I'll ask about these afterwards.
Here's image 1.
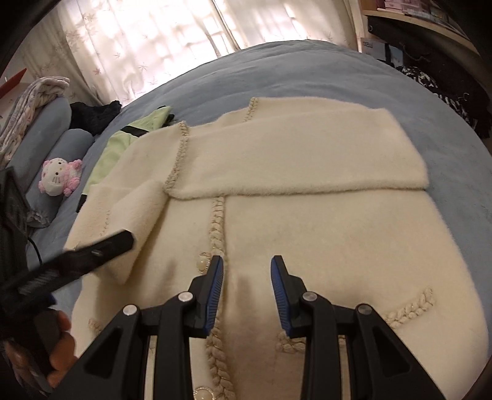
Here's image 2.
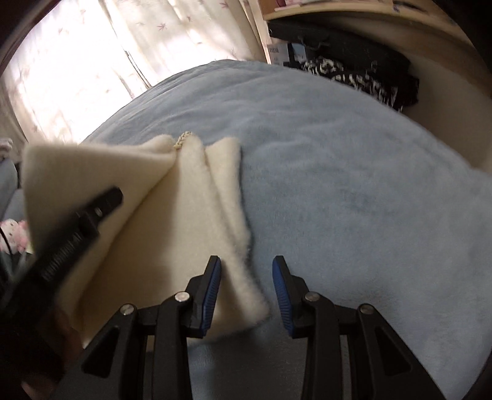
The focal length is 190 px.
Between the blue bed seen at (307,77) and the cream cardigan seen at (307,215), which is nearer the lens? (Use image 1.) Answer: cream cardigan
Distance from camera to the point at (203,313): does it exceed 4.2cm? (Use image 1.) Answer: yes
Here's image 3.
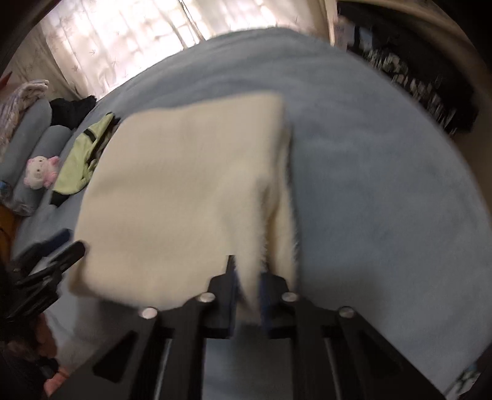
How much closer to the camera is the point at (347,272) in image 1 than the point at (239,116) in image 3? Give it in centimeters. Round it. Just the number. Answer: 4
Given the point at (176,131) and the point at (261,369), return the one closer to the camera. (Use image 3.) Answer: point at (261,369)
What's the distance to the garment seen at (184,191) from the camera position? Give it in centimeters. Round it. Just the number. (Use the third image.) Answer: 16
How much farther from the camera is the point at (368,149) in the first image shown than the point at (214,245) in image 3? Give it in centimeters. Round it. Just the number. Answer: 8
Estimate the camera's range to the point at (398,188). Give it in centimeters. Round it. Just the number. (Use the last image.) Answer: 16
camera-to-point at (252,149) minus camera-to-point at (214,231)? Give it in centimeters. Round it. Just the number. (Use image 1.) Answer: 7
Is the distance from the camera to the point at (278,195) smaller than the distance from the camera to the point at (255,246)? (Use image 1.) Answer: no
